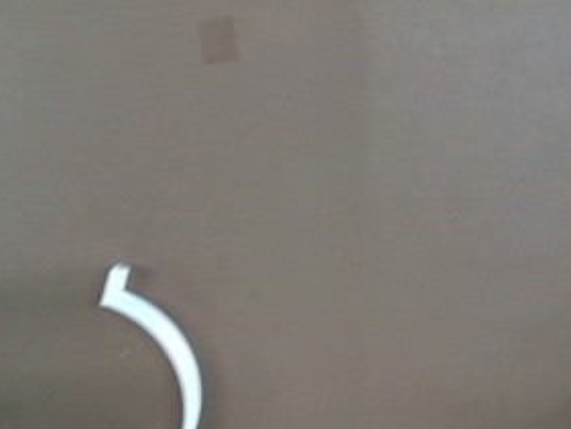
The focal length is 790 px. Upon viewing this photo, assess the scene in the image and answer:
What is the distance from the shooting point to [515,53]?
1.739 feet

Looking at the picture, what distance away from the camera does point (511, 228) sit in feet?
1.776

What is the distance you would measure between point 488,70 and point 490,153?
56mm

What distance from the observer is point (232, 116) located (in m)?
0.533

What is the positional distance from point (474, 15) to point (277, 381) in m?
0.284

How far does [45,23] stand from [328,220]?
0.230m

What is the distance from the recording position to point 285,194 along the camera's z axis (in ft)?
1.764

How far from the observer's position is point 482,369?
55.1 cm

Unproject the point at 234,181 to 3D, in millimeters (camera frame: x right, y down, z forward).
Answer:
(-34, -22, 537)

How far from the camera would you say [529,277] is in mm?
545

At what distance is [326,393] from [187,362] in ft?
0.323

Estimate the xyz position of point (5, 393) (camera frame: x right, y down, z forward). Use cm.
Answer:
(-19.4, 12.4, 54.9)

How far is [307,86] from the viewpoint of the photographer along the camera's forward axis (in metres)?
0.531

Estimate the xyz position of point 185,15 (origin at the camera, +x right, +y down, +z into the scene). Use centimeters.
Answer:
(-6.6, -13.3, 52.6)

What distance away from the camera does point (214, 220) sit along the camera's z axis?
539mm

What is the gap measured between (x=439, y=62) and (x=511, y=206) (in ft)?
0.362

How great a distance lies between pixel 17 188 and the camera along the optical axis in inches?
21.09

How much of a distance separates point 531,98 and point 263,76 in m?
0.183
